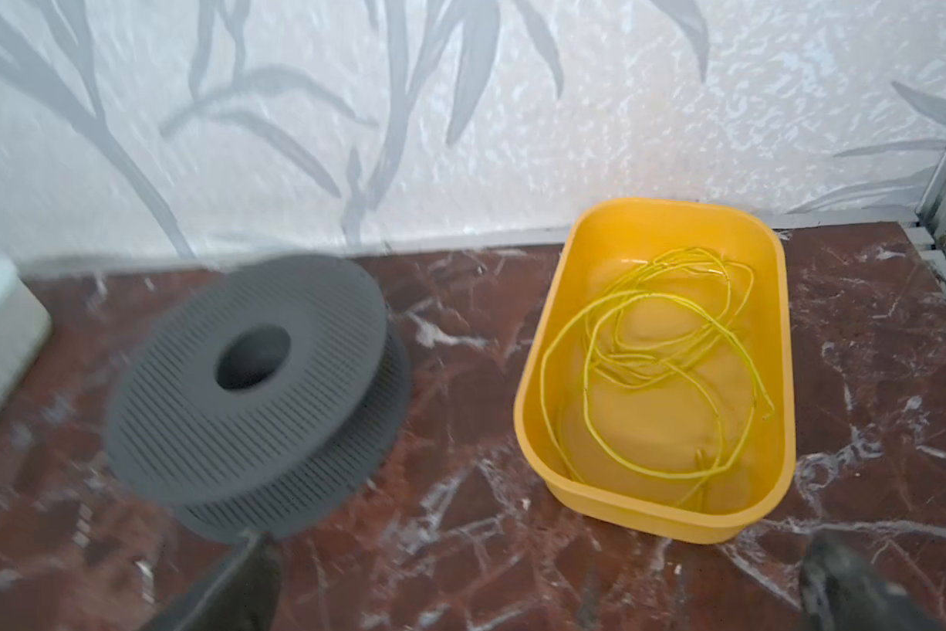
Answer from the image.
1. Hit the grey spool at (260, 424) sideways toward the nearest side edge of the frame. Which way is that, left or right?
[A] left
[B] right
[A]
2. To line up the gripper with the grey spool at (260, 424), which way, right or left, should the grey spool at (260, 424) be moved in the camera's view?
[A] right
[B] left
[A]
